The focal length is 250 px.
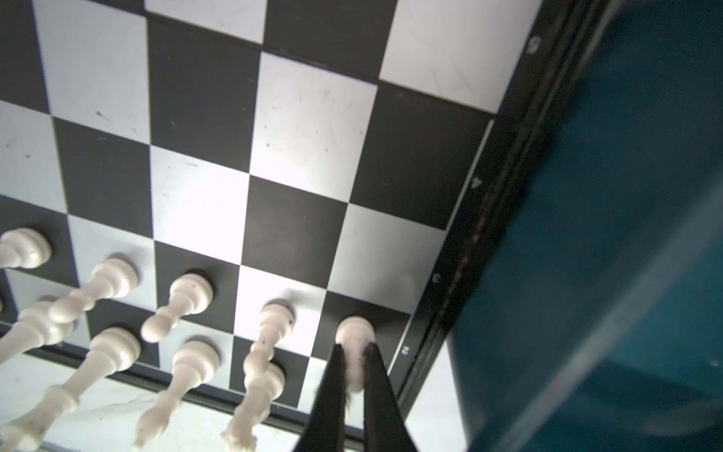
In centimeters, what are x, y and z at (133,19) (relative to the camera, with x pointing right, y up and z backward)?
(-6.5, 5.4, -7.5)

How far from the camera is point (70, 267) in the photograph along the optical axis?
11.0cm

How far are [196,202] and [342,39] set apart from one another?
7.2 cm

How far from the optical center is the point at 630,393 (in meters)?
0.12

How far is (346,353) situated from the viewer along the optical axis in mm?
91

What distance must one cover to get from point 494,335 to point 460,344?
0.072 ft

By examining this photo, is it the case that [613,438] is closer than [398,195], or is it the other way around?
[398,195]

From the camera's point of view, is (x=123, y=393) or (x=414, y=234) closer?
(x=414, y=234)

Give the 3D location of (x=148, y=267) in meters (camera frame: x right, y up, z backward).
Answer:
(-0.085, -0.021, -0.105)

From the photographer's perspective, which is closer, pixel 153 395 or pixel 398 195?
pixel 398 195

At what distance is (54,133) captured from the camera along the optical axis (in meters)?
0.09

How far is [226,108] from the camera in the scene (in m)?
0.08

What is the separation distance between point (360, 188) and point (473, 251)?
0.04m

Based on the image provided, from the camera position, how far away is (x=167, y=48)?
7.7 centimetres

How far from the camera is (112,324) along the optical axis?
11.9 cm

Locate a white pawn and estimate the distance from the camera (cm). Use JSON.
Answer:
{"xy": [354, 330], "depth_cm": 9.8}

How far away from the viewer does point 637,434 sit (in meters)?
0.12

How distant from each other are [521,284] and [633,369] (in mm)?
114
